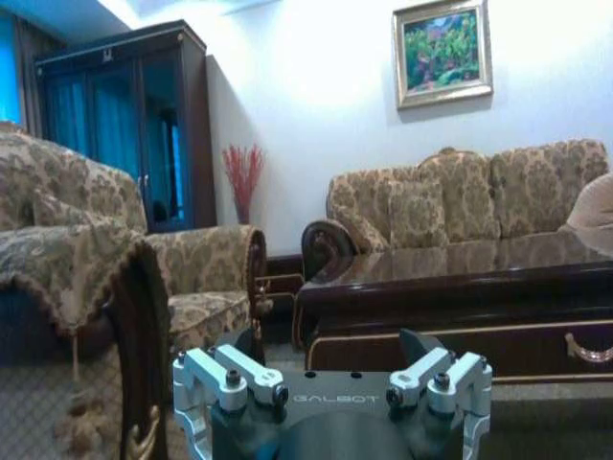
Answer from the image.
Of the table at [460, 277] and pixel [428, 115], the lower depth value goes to the table at [460, 277].
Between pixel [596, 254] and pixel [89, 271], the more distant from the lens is pixel [596, 254].
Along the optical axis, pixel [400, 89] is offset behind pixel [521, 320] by 201.4 cm.
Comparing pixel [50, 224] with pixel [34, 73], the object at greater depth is pixel [34, 73].
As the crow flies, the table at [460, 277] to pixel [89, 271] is 80.8 cm.
